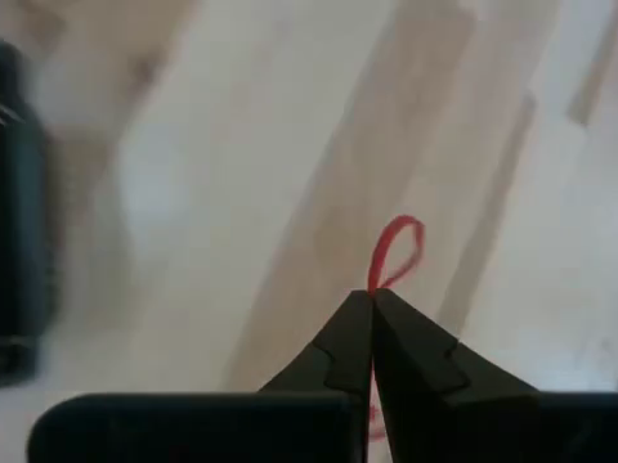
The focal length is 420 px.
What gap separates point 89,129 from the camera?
0.195 m

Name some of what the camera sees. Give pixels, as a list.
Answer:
- thin red rubber band (394, 255)

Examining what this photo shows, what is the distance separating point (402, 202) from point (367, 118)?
0.047 m

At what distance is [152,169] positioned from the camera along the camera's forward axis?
198 mm

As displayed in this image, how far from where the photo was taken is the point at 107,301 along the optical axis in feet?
0.624

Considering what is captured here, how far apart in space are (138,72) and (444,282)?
0.183 metres

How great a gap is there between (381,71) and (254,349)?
15.7 cm

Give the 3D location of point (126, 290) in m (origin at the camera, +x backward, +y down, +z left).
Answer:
(-0.192, 0.026, 0.081)

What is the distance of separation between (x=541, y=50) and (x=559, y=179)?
0.078 m

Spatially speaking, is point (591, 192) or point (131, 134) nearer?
point (131, 134)

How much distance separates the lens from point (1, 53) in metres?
0.156

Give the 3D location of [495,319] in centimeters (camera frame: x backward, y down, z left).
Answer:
(-21.9, 4.8, -10.1)

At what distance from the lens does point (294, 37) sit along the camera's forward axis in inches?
8.43

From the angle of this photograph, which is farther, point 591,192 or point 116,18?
point 591,192

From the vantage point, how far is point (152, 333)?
192 mm

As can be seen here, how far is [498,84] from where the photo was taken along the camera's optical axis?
9.10 inches

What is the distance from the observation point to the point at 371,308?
0.091 metres
